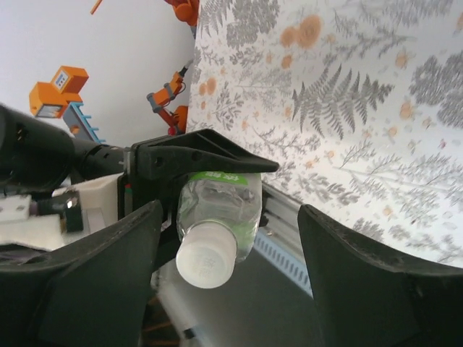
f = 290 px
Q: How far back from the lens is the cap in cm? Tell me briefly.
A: I'd say 15.1 cm.
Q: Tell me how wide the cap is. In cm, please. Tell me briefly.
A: Approximately 3.1 cm.
